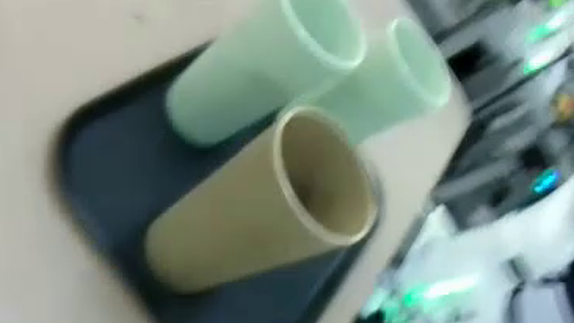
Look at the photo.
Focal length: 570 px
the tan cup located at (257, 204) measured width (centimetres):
7
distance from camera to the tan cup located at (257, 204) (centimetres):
32
